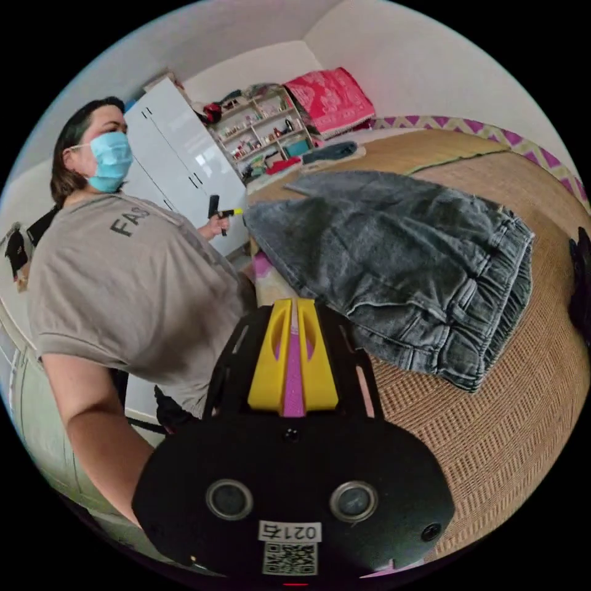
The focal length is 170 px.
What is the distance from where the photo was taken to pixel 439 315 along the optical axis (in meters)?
0.18

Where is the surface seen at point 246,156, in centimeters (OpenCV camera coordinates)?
(-73.0, -203.0, 188.1)

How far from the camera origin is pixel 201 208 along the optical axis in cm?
192.6

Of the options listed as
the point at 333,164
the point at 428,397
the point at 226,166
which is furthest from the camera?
the point at 226,166

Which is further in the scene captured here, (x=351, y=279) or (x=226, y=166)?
(x=226, y=166)

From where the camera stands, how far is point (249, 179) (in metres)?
1.92

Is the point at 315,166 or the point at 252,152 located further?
the point at 252,152

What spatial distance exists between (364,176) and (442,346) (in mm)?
601

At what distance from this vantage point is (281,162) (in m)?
1.50

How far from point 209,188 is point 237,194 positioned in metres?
0.39

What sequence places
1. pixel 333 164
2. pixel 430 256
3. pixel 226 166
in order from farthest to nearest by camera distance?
pixel 226 166 → pixel 333 164 → pixel 430 256

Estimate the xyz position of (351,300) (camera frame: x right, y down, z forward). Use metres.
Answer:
(0.082, -0.001, 0.263)

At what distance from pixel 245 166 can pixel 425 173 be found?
97.93 inches

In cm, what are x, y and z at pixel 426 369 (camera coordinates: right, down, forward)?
(15.1, 8.1, 16.4)

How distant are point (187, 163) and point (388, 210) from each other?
8.032ft

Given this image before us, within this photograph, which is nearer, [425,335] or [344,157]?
[425,335]

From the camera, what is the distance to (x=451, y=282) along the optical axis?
0.605ft

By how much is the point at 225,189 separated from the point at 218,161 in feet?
1.26

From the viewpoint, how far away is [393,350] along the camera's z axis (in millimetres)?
195

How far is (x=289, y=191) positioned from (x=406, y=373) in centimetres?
84.7

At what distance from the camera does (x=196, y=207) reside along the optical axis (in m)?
1.90

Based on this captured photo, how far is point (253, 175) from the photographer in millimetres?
1921

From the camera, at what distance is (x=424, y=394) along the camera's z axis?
15.3 cm
